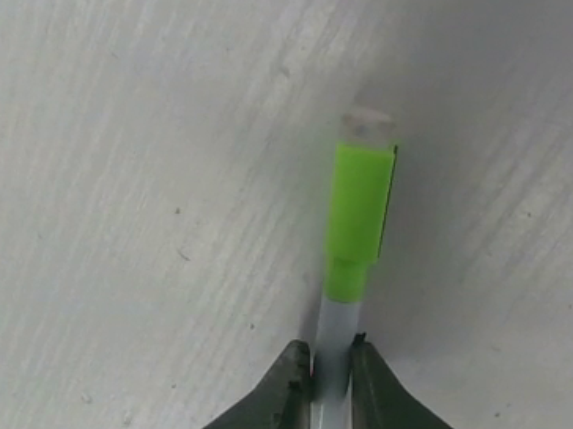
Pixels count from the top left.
Prompt: From where the camera stands, is the spot at pixel <126, 390> or the spot at pixel <402, 269> closer?
Response: Of the spot at pixel <126, 390> and the spot at pixel <402, 269>, the camera is closer to the spot at pixel <402, 269>.

Prompt: Give me the range from the camera to the spot at pixel <556, 285>.
Response: From the lens, the spot at pixel <556, 285> is about 0.134 m away.

Prompt: What's the distance to the spot at pixel <306, 244> from the camera position?
Response: The z-distance from the camera to the spot at pixel <306, 244> is 0.142 m.

Prompt: When you look at this picture and think about how far things are from the camera, which would you say is nearer, the spot at pixel <180, 201> or the spot at pixel <524, 33>?
Response: Measured from the camera, the closer of the spot at pixel <180, 201> and the spot at pixel <524, 33> is the spot at pixel <524, 33>.

Prompt: Between the spot at pixel <126, 390> and the spot at pixel <384, 124>, what's the distance?
Response: The Euclidean distance from the spot at pixel <126, 390> to the spot at pixel <384, 124> measures 0.099 m.

Prompt: From this vantage point, how far off is the spot at pixel <384, 124>?
Response: The estimated depth of the spot at pixel <384, 124> from the camera is 0.129 m.

